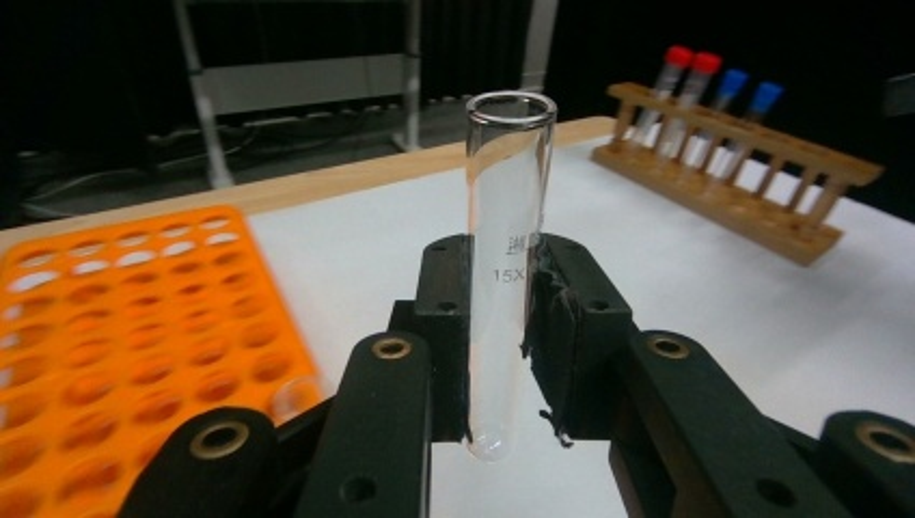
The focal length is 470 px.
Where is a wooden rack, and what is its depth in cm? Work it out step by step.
Position in the image: (788, 229)
Endpoints: (612, 138), (829, 211)
Size in pixels = sqrt((829 - 612)^2 + (211 - 138)^2) = 229 px
Physical size ≈ 21.4 cm
Distance = focal length * physical size / size in pixels = 470 * 21.4 / 229 = 43.9 cm
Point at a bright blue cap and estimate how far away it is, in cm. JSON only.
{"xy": [771, 91], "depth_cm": 39.0}
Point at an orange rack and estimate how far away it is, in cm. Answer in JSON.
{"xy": [149, 335], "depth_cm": 21.6}
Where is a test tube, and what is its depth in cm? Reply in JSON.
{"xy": [510, 115], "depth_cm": 6.8}
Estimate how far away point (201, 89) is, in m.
1.444
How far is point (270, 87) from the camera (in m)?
1.599
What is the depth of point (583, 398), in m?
0.069
